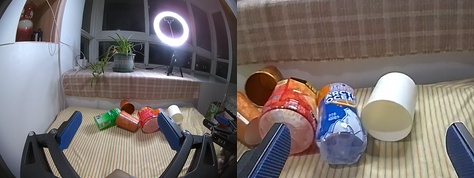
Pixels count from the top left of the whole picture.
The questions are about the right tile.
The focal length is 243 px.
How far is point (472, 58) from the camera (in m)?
0.48
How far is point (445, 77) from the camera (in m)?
0.49
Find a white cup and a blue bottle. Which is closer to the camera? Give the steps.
White cup: at (390, 111), depth ≈ 31.6 cm
Blue bottle: at (340, 128), depth ≈ 27.8 cm
Comparison: 27.8 < 31.6
Closer: blue bottle
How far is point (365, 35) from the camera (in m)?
0.45
